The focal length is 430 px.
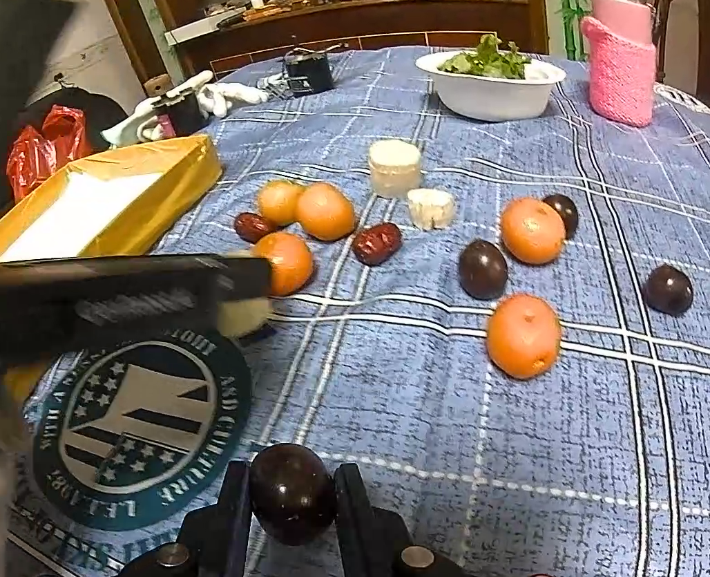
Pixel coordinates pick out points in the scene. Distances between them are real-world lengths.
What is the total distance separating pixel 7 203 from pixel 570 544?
1465mm

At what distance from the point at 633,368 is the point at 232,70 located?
4.988ft

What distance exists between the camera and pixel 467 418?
0.514 ft

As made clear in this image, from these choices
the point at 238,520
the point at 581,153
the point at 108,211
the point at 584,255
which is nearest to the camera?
the point at 238,520

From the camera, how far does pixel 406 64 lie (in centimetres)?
56.0

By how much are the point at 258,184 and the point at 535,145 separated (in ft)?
0.769

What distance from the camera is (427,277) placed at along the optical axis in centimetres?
21.8

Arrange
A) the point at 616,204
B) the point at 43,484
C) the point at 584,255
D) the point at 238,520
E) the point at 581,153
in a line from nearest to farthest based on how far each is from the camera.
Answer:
the point at 238,520
the point at 43,484
the point at 584,255
the point at 616,204
the point at 581,153

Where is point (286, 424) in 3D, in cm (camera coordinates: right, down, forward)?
(-2.7, 5.5, 16.5)

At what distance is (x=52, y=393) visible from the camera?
0.602 feet

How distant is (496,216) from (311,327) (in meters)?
0.137

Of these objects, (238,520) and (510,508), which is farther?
(510,508)

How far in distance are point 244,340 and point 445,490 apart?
12.1cm

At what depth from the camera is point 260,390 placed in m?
0.180

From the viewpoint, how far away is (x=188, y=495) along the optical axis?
0.467ft

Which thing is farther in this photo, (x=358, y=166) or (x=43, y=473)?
(x=358, y=166)

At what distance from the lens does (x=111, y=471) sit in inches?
5.94

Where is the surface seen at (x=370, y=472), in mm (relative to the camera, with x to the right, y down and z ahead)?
(7, 66, 143)

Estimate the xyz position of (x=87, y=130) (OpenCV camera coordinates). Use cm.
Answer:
(-59.6, -40.2, 80.3)

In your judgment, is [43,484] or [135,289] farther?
[43,484]

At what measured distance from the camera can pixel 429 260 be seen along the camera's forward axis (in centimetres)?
23.2

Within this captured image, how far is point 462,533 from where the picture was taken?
0.398ft

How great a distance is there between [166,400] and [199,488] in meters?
0.052
